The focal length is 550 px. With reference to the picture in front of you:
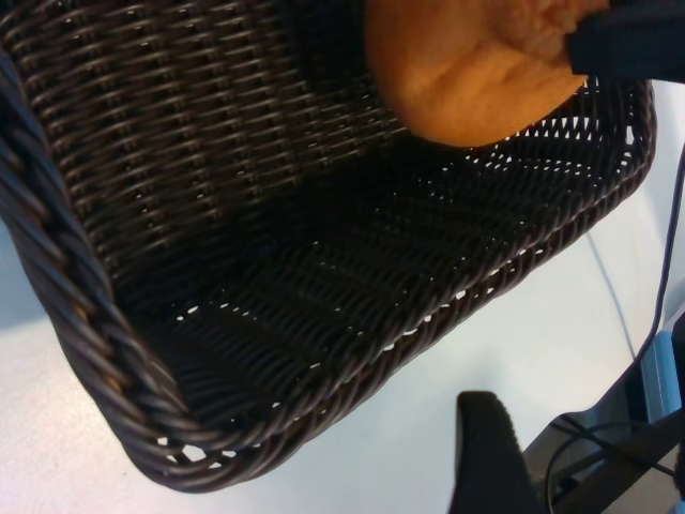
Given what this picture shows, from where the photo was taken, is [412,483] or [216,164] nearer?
[216,164]

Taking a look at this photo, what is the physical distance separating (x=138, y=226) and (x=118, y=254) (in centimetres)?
1.1

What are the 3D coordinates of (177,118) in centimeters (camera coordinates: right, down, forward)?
(-5.7, -4.1, 18.4)

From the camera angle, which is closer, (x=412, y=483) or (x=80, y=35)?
(x=80, y=35)

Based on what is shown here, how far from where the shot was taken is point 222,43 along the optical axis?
0.190 meters

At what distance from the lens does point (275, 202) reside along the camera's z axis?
0.705 ft

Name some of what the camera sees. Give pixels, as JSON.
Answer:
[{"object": "orange", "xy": [472, 76]}]

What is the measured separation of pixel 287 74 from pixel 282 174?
0.122ft

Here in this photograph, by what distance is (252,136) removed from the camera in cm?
20.4

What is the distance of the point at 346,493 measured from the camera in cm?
28.8

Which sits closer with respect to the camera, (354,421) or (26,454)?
(26,454)

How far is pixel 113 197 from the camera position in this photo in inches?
6.90

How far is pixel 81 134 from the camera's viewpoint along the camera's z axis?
166 mm

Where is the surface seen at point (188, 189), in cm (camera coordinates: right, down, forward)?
(-5.5, -1.8, 19.1)

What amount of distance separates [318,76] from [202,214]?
72 mm

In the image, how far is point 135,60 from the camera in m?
0.172

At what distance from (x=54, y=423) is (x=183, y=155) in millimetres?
104

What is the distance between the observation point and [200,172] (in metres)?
0.193
